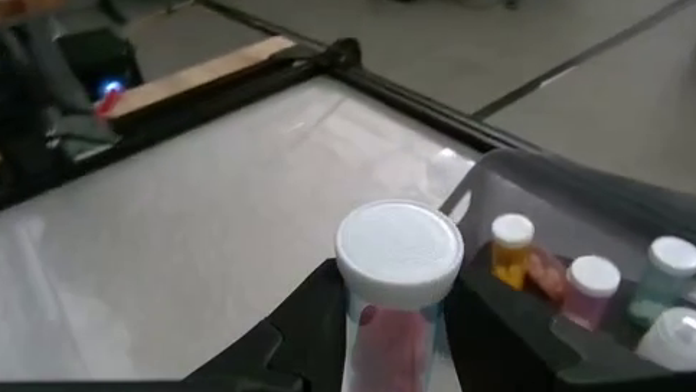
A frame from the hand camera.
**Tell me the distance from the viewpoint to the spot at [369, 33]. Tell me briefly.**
Close to 2970 mm.

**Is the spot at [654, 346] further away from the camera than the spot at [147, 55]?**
No.

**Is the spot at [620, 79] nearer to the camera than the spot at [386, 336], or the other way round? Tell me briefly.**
Looks like the spot at [386, 336].

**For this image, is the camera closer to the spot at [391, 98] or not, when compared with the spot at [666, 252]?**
No.

